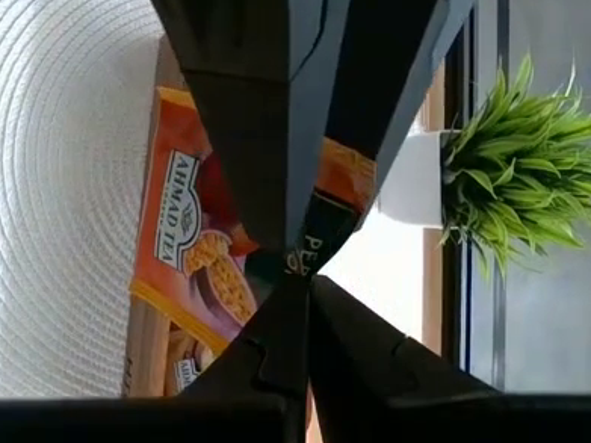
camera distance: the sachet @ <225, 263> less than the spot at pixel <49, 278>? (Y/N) Y
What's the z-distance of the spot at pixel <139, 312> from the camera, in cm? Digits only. 26.9
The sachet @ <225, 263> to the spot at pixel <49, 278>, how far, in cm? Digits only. 18.1
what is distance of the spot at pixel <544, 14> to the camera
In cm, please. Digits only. 208.4
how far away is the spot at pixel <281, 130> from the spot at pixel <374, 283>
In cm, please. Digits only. 32.7
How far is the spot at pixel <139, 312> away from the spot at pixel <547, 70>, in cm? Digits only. 227.4
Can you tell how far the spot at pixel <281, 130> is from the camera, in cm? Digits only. 7.8
